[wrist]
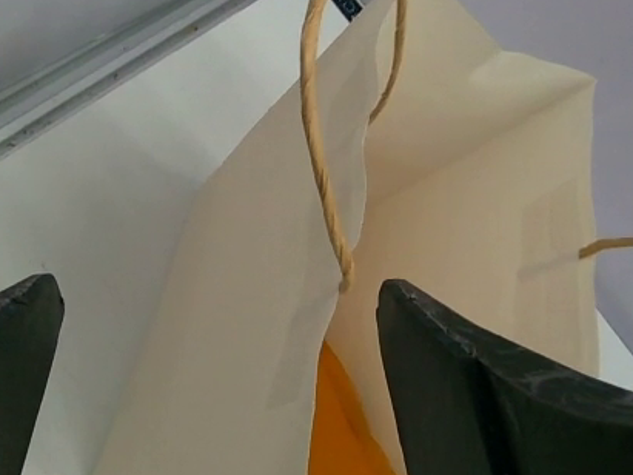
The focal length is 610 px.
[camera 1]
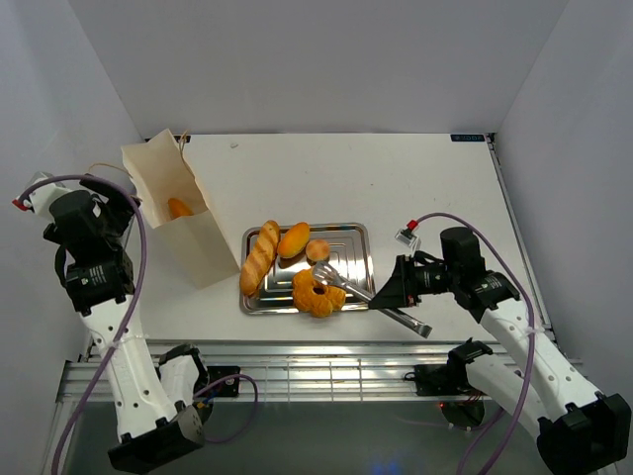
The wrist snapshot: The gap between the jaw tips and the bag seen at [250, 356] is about 123 mm.
